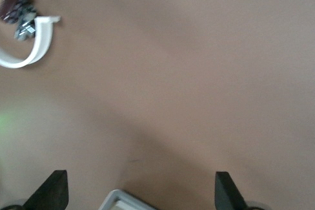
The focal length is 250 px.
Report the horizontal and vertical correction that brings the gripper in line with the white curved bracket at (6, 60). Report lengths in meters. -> 0.261 metres left; 0.091 metres up
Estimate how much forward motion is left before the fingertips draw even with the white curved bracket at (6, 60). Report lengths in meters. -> 0.290 metres
